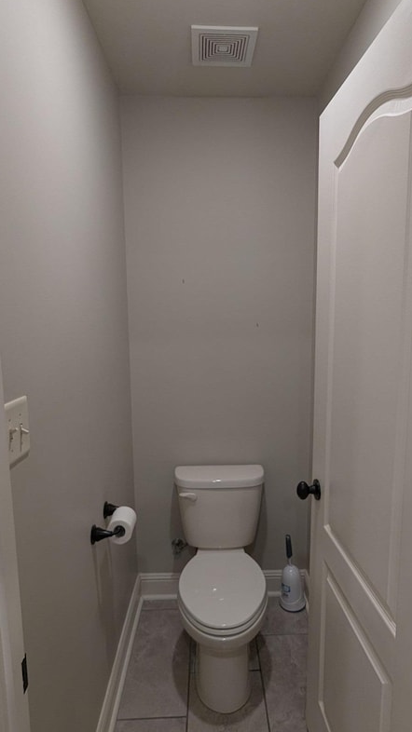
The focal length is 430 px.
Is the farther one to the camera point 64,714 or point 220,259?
point 220,259

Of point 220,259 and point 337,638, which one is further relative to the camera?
point 220,259

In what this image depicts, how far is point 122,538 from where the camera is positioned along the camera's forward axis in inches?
53.6

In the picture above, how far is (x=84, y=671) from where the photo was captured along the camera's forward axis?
4.10ft

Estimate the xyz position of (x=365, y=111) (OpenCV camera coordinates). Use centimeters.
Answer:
(35, -55, 92)

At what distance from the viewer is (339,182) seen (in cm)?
111

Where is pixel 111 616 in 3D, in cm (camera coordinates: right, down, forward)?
(-34, 92, 161)

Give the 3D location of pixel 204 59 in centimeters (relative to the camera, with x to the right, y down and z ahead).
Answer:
(0, -112, 159)

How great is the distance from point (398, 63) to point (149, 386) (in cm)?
158

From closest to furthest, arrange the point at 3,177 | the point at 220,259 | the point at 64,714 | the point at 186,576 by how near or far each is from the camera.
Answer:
the point at 3,177 → the point at 64,714 → the point at 186,576 → the point at 220,259

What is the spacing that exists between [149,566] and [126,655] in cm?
45

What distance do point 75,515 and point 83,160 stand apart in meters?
1.03

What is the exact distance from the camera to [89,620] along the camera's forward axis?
4.28 ft

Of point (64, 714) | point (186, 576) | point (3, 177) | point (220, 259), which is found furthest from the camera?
point (220, 259)

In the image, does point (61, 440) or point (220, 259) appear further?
point (220, 259)

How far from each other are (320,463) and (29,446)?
81cm

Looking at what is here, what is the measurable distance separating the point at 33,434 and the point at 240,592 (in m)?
1.05

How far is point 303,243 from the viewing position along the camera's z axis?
6.50 ft

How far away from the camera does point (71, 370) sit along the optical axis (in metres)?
1.20

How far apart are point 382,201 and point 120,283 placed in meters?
1.24

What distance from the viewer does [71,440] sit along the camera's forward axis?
1183mm

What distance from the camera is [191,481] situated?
194 centimetres

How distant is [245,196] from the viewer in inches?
77.0
